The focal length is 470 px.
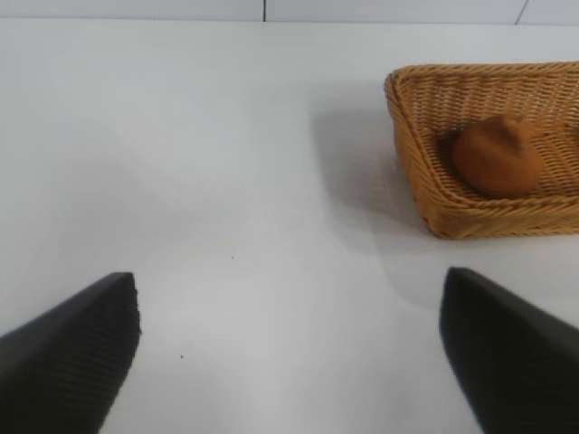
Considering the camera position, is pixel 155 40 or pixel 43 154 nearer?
pixel 43 154

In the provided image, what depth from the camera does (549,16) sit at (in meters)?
0.729

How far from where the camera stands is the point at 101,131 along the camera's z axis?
510 mm

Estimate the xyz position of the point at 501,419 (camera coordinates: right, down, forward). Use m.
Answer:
(0.039, 0.041, 0.089)

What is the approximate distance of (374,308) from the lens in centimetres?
40.0

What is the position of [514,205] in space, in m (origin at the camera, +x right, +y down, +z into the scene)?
(0.175, 0.001, 0.375)

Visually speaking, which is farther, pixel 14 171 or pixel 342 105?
pixel 342 105

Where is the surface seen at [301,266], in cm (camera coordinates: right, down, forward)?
(0.6, 5.6, 42.1)

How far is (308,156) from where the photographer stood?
0.511 metres

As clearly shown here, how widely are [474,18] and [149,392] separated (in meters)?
0.677

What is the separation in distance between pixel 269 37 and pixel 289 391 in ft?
1.572

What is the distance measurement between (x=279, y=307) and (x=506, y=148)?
276 millimetres

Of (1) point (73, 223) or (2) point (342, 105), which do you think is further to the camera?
(2) point (342, 105)

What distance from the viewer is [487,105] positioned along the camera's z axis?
20.44 inches

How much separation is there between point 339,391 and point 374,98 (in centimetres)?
36.5

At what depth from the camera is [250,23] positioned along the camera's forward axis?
0.671 m

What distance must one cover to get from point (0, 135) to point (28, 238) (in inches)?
5.81

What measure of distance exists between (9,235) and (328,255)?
0.937ft

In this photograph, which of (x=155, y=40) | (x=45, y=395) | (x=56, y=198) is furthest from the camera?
(x=155, y=40)

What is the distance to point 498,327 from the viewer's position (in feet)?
0.298

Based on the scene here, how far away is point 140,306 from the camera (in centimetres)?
11.5

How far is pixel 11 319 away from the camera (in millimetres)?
369

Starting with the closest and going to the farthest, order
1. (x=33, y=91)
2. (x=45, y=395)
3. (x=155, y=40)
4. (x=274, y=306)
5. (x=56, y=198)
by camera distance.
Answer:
(x=45, y=395)
(x=274, y=306)
(x=56, y=198)
(x=33, y=91)
(x=155, y=40)
